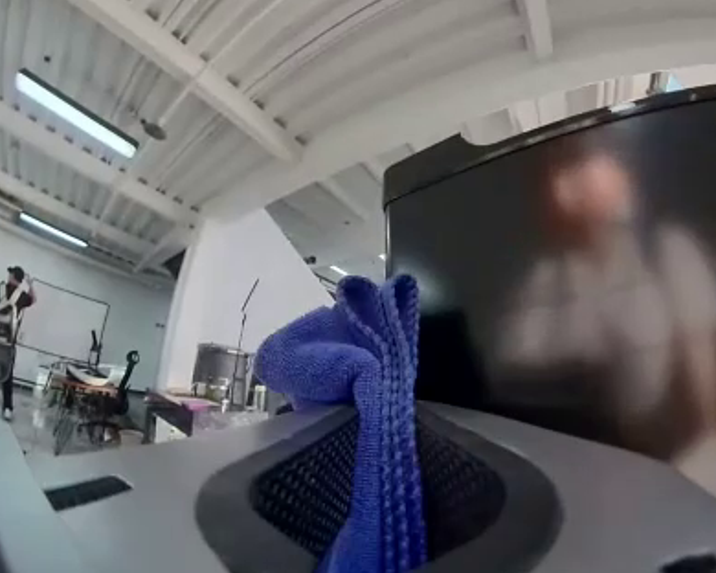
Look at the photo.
Input: Assess if the cloth at <362, 395> is at a larger distance from the camera than point <212, 370>.
Output: no
Input: How far off is point <329, 436> from whoever took this picture?
Output: about 8.3 centimeters
Input: Give me the range from the camera to point <234, 366>.
Output: about 289.4 centimeters
Input: From where this photo was taken, how far away is point <476, 353>?
Output: about 10.9 centimeters
Input: Okay, point <177, 168> versus point <582, 393>: which one's closer to the camera?
Output: point <582, 393>
